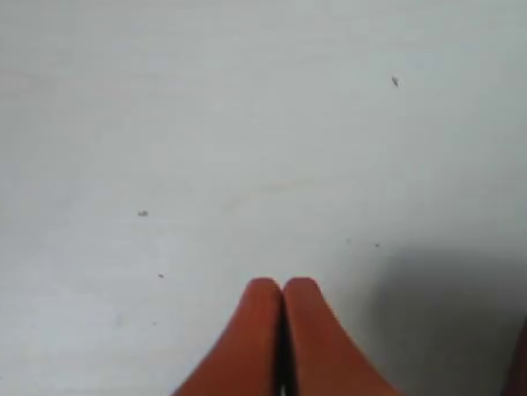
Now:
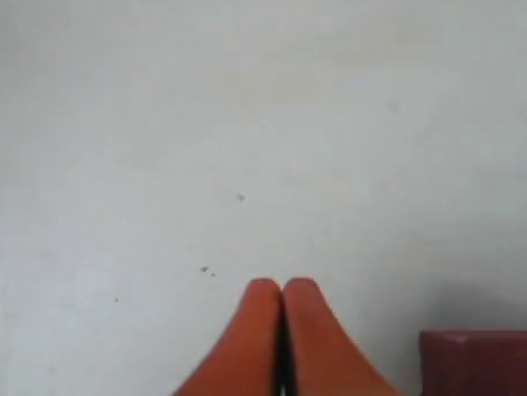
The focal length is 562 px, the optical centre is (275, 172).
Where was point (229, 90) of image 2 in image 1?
out of view
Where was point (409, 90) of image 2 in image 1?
out of view
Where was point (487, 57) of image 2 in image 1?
out of view
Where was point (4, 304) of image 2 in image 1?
out of view
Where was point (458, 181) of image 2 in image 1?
out of view
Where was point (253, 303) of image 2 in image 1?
on the gripper
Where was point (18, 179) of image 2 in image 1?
out of view
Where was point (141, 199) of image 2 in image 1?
out of view
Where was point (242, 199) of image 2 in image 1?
out of view
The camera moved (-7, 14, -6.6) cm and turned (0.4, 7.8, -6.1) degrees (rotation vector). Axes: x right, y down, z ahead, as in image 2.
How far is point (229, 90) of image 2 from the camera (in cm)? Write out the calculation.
Match in image 1: out of view, so can't triangulate
Depth by eye ≈ 20.9 cm
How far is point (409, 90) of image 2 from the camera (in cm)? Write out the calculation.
Match in image 1: out of view, so can't triangulate
Depth by eye ≈ 20.9 cm
